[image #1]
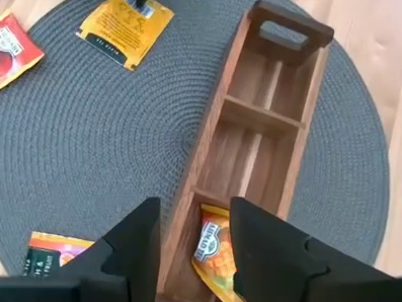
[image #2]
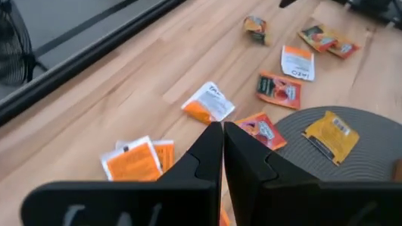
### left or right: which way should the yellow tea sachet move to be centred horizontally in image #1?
right

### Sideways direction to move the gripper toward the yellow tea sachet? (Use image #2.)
right

